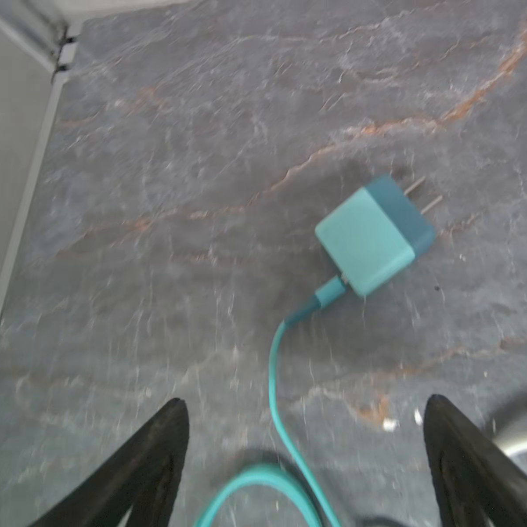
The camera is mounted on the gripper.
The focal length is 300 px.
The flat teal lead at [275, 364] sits 7.0 centimetres from the gripper's fingertips.
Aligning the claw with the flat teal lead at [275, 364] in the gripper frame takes 1.7 centimetres to the left and 3.8 centimetres down.
